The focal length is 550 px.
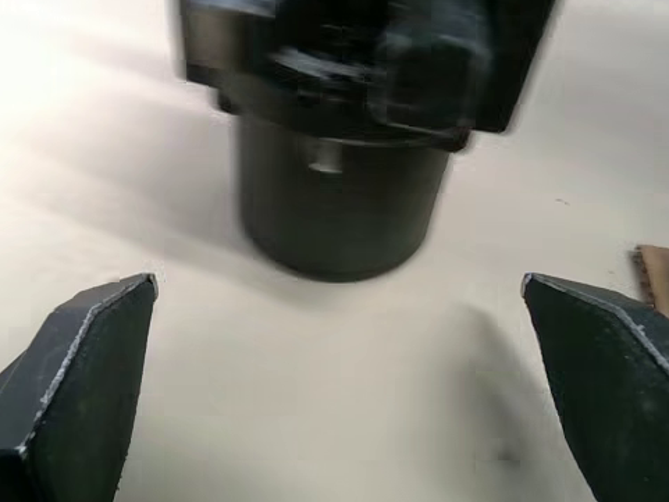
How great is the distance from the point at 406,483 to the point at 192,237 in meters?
0.07

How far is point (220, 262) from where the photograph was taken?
0.405 feet

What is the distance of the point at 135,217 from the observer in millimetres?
131

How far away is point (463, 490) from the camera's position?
9.1 centimetres

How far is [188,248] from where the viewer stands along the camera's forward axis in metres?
0.13

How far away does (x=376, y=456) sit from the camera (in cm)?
9.5

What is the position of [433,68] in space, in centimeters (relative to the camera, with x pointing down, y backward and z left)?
(-2.1, -6.4, -1.1)

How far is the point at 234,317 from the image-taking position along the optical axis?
113mm

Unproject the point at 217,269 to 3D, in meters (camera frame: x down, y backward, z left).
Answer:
(0.004, -0.122, 0.026)

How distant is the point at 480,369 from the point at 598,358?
3.2cm

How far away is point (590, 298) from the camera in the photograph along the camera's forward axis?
8.3cm

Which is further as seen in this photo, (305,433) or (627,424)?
(305,433)

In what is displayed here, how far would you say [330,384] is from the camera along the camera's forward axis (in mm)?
104

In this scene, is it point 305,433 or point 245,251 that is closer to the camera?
point 305,433

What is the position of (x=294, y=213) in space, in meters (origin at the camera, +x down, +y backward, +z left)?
(-0.007, -0.109, 0.008)

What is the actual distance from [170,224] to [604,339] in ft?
0.31

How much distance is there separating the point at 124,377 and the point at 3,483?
0.085ft

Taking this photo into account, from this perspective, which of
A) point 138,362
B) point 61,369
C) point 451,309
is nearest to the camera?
point 61,369

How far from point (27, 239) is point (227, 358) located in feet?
0.19

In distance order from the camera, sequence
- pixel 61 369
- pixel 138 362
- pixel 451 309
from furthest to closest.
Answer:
1. pixel 451 309
2. pixel 138 362
3. pixel 61 369

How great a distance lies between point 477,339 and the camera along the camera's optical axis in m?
0.11
